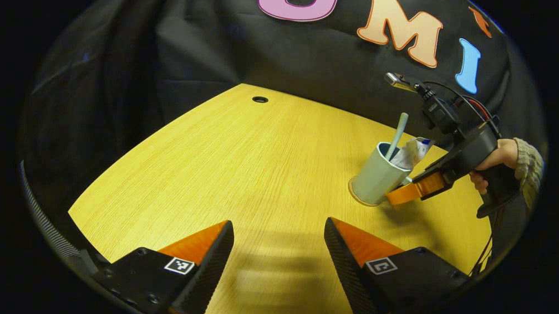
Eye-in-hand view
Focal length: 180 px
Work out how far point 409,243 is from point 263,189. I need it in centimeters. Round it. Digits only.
29
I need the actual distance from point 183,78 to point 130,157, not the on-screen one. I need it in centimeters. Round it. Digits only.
43
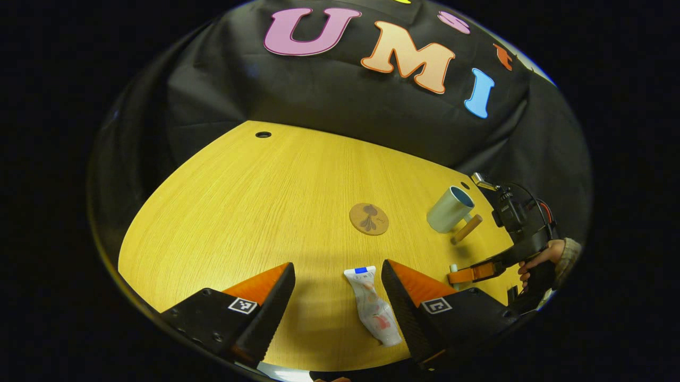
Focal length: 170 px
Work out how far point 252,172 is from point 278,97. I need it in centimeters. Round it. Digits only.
37
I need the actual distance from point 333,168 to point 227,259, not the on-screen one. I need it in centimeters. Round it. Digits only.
32
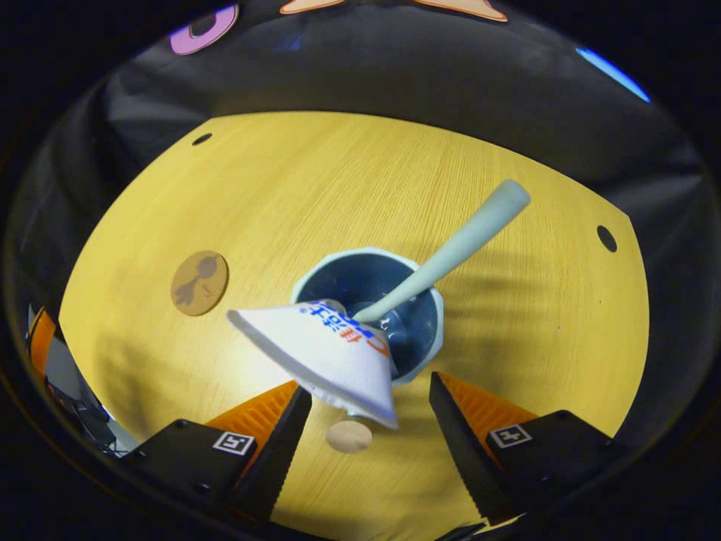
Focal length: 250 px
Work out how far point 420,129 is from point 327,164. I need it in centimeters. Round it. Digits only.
20
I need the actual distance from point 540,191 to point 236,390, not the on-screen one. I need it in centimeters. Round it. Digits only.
49
